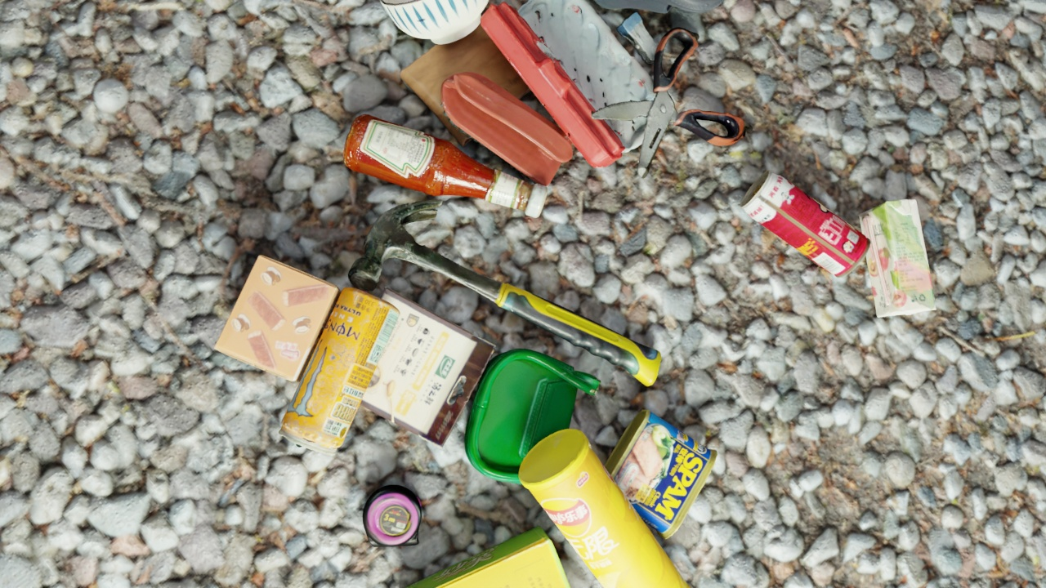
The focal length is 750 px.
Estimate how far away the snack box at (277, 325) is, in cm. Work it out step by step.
Edge pixels: (300, 270), (254, 366)
Physical size across the line of sight ≈ 10.1 cm
Size in the image = √((300 - 254)² + (366 - 270)²) = 106 px
Distance from the camera = focal length · physical size / size in the image = 750 · 10.1 / 106 = 71.5 cm
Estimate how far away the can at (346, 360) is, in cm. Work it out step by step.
Edge pixels: (371, 294), (304, 447)
Physical size across the line of sight ≈ 15.2 cm
Size in the image = √((371 - 304)² + (447 - 294)²) = 167 px
Distance from the camera = focal length · physical size / size in the image = 750 · 15.2 / 167 = 68.3 cm
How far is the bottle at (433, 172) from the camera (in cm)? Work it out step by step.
Edge pixels: (347, 136), (545, 202)
Physical size across the line of sight ≈ 21.3 cm
Size in the image = √((545 - 347)² + (202 - 136)²) = 209 px
Distance from the camera = focal length · physical size / size in the image = 750 · 21.3 / 209 = 76.4 cm
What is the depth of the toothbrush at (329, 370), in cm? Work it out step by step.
Edge pixels: (364, 294), (300, 444)
Physical size across the line of sight ≈ 16.3 cm
Size in the image = √((364 - 300)² + (444 - 294)²) = 163 px
Distance from the camera = focal length · physical size / size in the image = 750 · 16.3 / 163 = 75.0 cm
